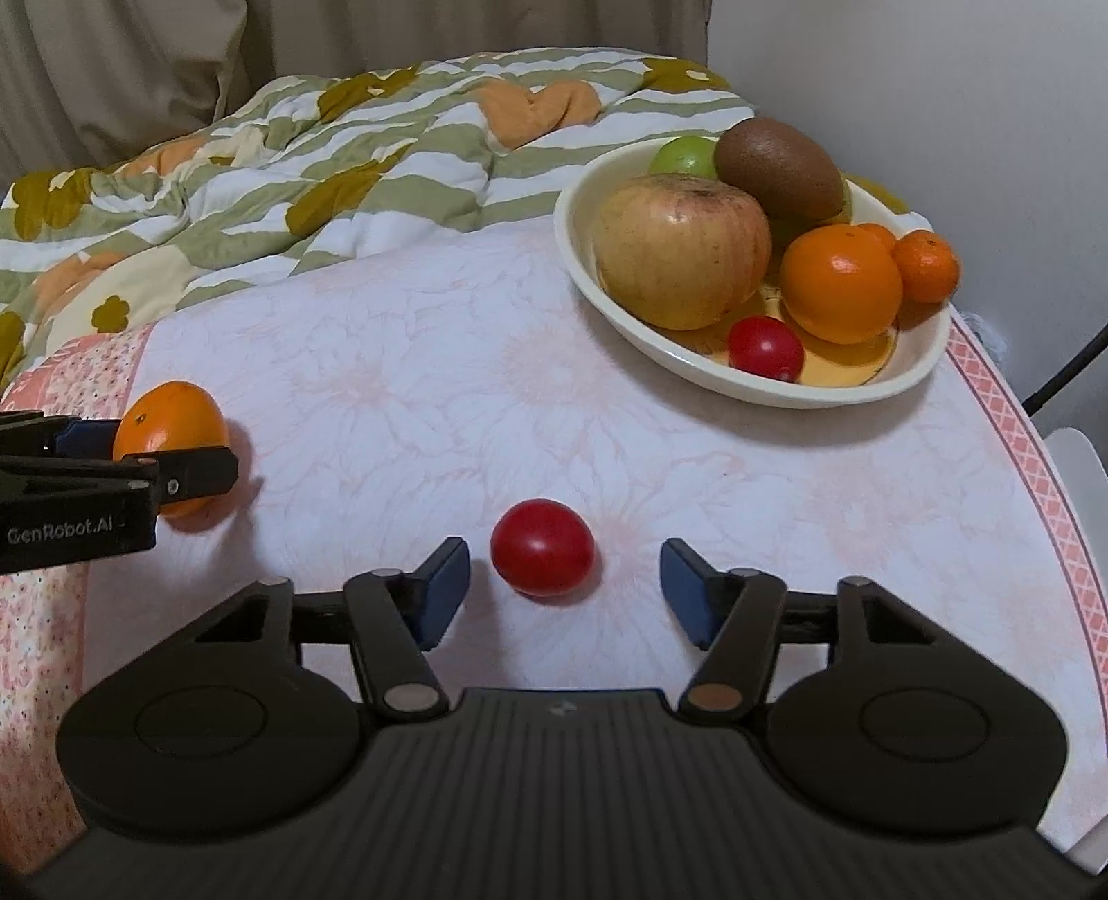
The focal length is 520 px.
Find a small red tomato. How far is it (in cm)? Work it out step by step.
Location: (543, 548)
Edges: (508, 510), (579, 589)
Size in pixels = sqrt((579 - 508)^2 + (589 - 510)^2) = 106 px
Real size ≈ 3.2 cm
Depth = focal length * real size / size in pixels = 520 * 3.2 / 106 = 15.7 cm
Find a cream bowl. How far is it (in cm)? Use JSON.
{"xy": [692, 359], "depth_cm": 17.3}
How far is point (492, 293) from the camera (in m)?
0.24
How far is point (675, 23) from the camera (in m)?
1.00
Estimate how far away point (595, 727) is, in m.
0.05
